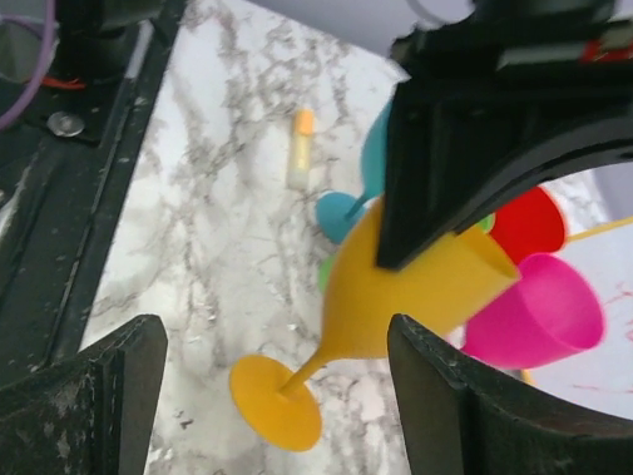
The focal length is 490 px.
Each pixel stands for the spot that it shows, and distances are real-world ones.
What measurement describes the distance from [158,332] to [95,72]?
44.6 centimetres

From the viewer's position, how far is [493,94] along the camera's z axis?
201mm

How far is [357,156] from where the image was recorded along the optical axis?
2.072 feet

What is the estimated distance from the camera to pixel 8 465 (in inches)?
2.53

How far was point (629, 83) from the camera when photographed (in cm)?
17.3

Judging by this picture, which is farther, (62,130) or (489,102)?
(62,130)

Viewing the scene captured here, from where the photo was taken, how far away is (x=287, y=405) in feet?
1.03

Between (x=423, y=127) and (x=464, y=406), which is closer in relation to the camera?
(x=464, y=406)

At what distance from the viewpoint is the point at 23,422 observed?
69 millimetres

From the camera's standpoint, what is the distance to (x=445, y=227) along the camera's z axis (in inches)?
8.79

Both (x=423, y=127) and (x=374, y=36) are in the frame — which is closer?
(x=423, y=127)

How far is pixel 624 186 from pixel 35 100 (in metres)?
0.85

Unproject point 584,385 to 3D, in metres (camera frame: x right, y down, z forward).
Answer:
(0.268, 0.148, 0.492)

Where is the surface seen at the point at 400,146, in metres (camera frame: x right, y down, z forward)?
(0.039, -0.043, 0.234)

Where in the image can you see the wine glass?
(414, 287)

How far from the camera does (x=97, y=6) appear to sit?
410 mm

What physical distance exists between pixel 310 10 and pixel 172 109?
0.34 meters

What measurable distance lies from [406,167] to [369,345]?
3.79 inches
